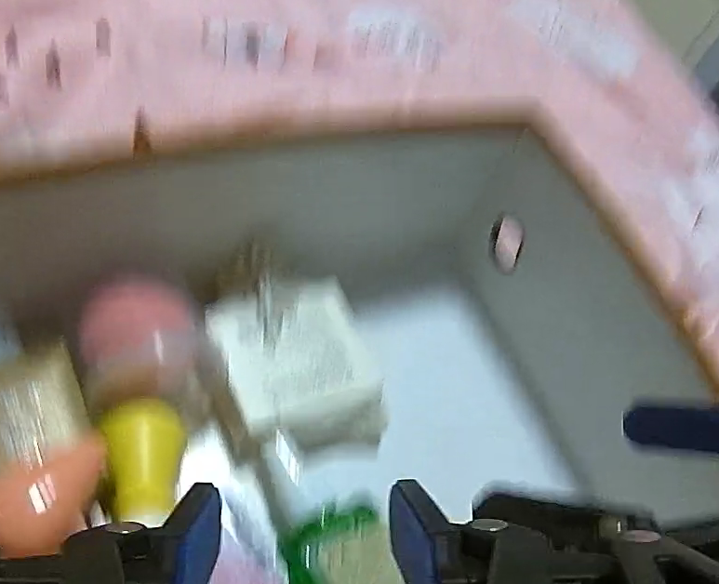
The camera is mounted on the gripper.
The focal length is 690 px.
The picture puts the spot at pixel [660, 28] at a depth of 2.110 metres.
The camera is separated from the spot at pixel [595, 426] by 0.348 metres.
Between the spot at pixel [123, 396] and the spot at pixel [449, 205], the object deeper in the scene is the spot at pixel [449, 205].
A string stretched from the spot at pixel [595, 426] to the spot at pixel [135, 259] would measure 0.245 metres.
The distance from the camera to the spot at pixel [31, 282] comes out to 0.270 metres.
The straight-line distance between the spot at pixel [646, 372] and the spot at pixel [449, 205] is 0.141 metres.
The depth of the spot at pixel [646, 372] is 0.312 metres.
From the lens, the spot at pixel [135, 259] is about 0.293 metres away.
